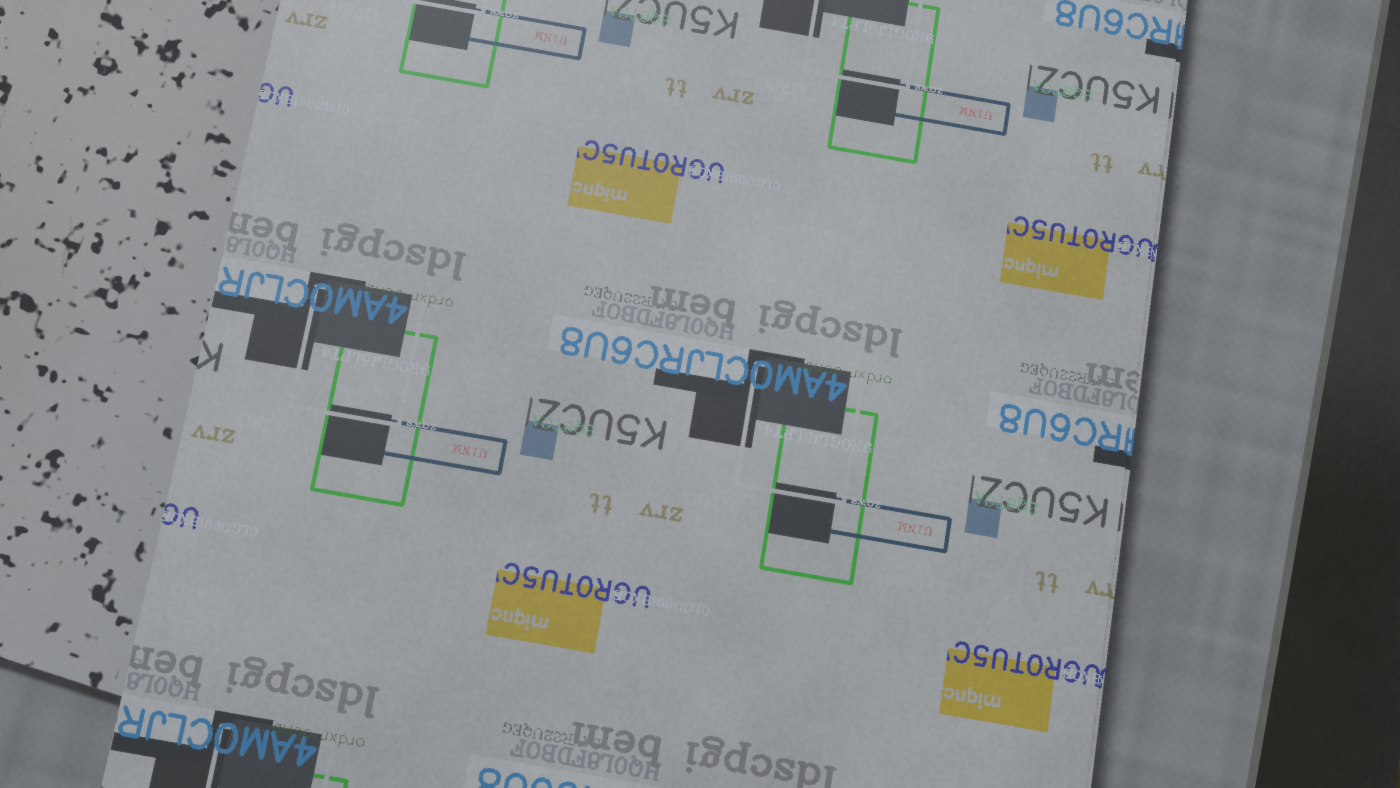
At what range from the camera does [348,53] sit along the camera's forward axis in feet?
1.40

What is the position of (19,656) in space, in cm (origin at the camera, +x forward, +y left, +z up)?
(41.3, 11.1, -4.3)

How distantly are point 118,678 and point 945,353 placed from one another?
146mm

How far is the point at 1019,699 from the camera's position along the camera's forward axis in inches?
15.88

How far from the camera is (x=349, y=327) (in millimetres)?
413

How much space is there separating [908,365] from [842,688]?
55 millimetres

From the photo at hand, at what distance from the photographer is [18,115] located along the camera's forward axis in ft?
1.43

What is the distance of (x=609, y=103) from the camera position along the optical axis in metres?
0.43

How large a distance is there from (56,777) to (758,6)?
17.3 centimetres

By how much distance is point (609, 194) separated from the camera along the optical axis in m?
0.42

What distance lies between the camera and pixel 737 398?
0.41 m

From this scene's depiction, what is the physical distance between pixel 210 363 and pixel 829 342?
0.331 ft

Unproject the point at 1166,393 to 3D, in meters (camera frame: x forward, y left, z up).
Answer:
(0.439, -0.081, 0.000)

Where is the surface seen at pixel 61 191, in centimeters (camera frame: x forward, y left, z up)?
(43.4, 11.0, 3.5)

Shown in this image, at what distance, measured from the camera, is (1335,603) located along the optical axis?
1252 mm

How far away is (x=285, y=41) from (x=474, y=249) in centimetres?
4.9

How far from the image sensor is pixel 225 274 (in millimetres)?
414

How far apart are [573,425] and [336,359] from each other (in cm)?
4.0
